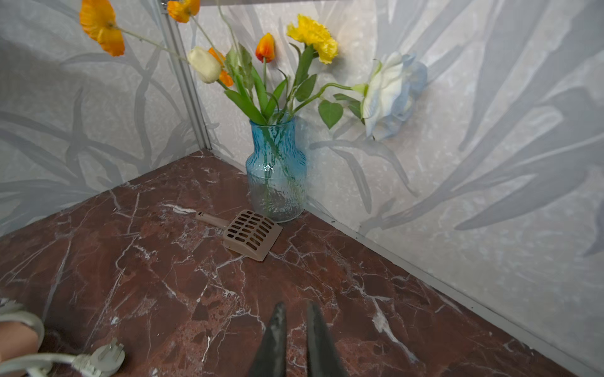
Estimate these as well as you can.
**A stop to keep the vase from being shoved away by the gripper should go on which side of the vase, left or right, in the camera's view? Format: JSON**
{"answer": "left"}

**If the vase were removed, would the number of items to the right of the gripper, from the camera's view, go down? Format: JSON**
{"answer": "no"}

